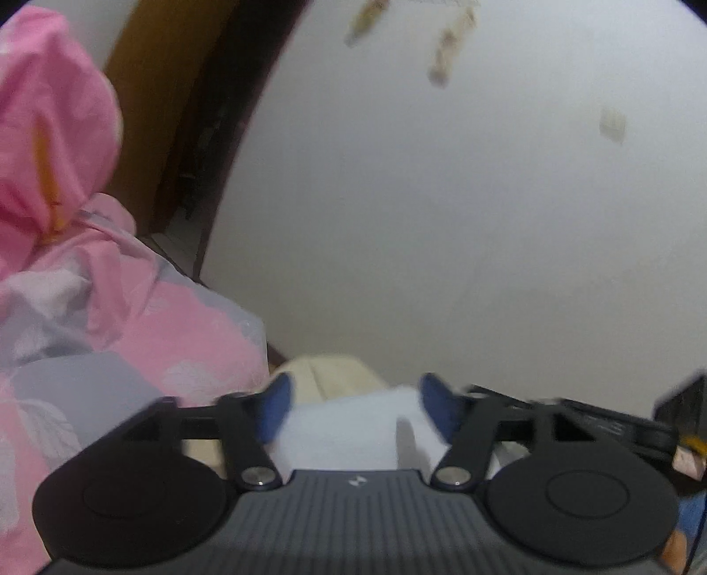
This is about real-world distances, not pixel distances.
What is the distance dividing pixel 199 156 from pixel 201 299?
1.380 m

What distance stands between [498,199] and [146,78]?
1.248 meters

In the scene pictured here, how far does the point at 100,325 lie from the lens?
270mm

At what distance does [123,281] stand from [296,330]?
718 mm

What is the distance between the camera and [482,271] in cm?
72.8

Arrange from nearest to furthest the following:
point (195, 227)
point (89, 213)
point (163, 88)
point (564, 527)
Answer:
1. point (564, 527)
2. point (89, 213)
3. point (163, 88)
4. point (195, 227)

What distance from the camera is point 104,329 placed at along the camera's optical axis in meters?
0.271

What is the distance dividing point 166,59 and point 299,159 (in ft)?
2.377

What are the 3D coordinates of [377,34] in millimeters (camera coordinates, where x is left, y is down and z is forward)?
(-61, -761, 704)

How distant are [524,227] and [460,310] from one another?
251 millimetres

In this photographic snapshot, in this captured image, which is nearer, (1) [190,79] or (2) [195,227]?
(1) [190,79]

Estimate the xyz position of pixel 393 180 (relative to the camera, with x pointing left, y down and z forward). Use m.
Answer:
(-0.094, -0.311, 0.789)

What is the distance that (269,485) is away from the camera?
61 mm

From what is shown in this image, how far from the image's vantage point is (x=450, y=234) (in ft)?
2.453

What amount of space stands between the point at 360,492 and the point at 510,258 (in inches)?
28.85

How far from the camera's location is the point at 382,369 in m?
0.911

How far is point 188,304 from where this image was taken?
385 mm

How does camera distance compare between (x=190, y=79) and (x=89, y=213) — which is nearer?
(x=89, y=213)

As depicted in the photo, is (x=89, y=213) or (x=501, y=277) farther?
(x=501, y=277)

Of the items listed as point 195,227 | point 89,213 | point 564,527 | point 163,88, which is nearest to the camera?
point 564,527

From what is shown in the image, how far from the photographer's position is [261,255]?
41.52 inches

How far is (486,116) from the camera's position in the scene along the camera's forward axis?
639mm

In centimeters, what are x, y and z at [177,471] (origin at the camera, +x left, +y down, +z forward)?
(3.9, 3.7, 5.8)
